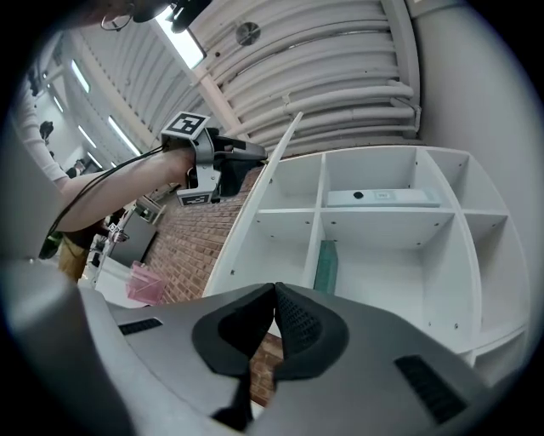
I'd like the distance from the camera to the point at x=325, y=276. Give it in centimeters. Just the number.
31.6
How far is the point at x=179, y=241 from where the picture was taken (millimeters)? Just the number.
1304
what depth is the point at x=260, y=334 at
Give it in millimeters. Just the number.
82
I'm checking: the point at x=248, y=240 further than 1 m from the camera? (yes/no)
no
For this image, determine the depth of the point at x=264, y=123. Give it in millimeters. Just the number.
1044
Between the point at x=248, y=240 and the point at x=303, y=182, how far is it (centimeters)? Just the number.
42.6
